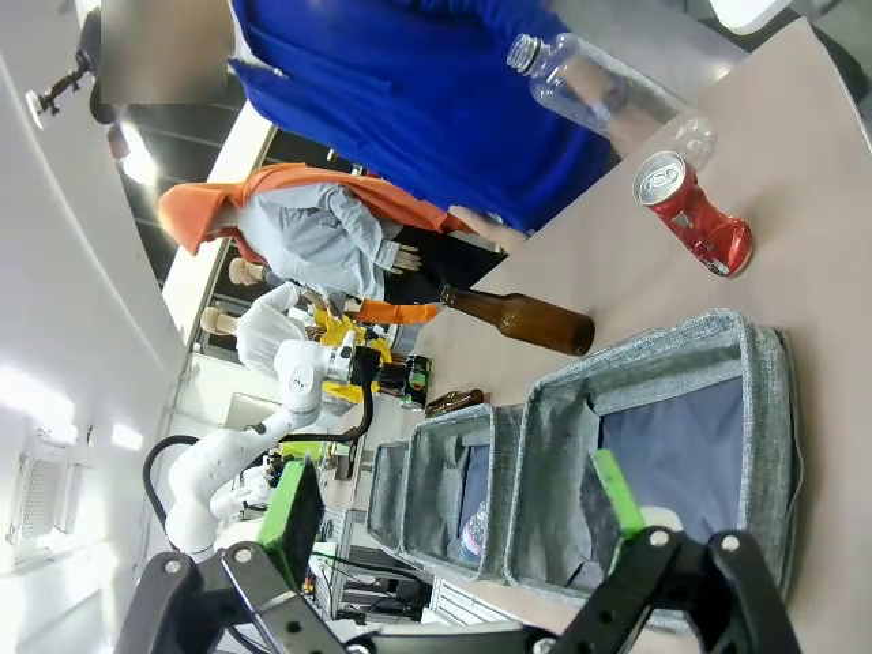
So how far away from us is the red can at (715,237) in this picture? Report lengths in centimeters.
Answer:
36.7 centimeters
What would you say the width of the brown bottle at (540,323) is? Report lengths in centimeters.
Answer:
5.0 centimeters
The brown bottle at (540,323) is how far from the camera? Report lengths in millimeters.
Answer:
564 millimeters
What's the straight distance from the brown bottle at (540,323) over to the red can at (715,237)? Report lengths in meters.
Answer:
0.239 meters
